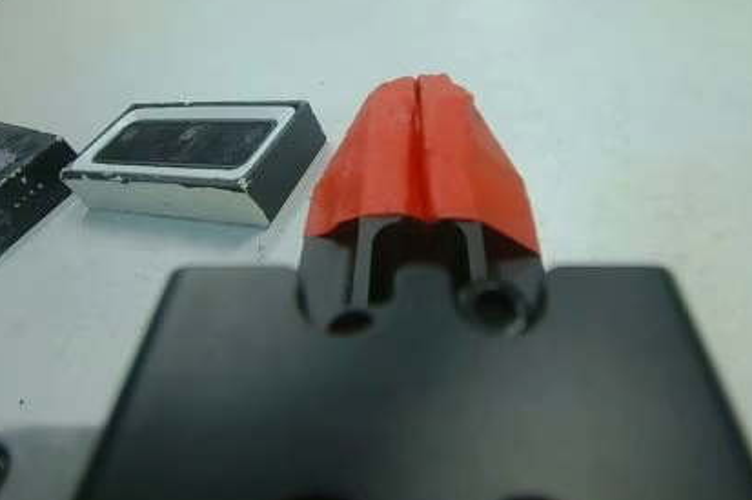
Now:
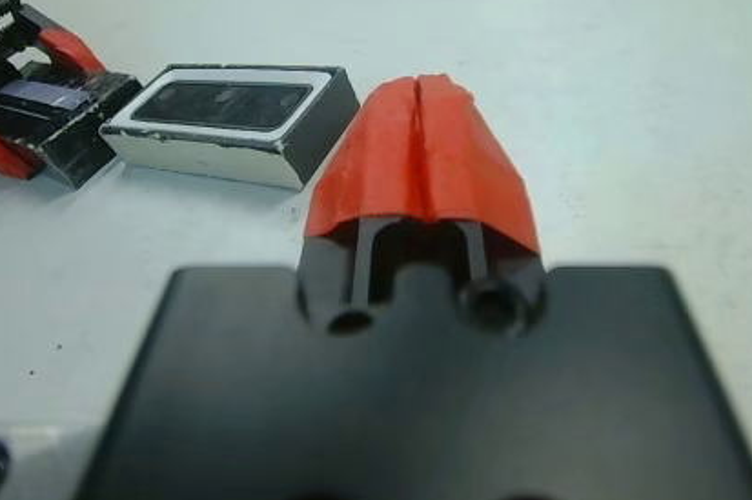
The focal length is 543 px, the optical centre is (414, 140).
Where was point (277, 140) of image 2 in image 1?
[241, 178]
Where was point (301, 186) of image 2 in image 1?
[268, 222]
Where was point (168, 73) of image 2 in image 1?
[130, 113]
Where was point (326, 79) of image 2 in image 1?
[290, 113]
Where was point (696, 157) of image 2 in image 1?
[652, 175]
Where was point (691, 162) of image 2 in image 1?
[647, 181]
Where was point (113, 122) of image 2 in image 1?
[74, 167]
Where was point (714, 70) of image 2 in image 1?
[666, 88]
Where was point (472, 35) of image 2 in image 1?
[435, 62]
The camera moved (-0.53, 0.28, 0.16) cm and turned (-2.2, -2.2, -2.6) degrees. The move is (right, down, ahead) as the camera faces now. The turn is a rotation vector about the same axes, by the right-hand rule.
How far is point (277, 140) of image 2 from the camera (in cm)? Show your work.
In image 1: (241, 178)
Lens distortion: small
With the camera's turn undone = (241, 178) rotated by (2.2, 2.2, 2.6) degrees = (263, 149)
Parallax in x = 263 − 277 = -14 px
Pixels from centre = 263 − 414 = -151 px
Depth = (focal length × move right − pixels from centre × move ahead) / parallax = (543 × (-0.53) − (-151) × 0.16) / (-14) = (-287.79 − (-24.16)) / (-14) = -263.63 / (-14) = 18.8 cm
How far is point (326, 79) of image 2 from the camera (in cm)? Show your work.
In image 1: (290, 113)
Lens distortion: small
With the camera's turn undone = (290, 113) rotated by (2.2, 2.2, 2.6) degrees = (313, 87)
Parallax in x = 313 − 326 = -13 px
Pixels from centre = 313 − 414 = -101 px
Depth = (focal length × move right − pixels from centre × move ahead) / parallax = (543 × (-0.53) − (-101) × 0.16) / (-13) = (-287.79 − (-16.16)) / (-13) = -271.63 / (-13) = 20.9 cm
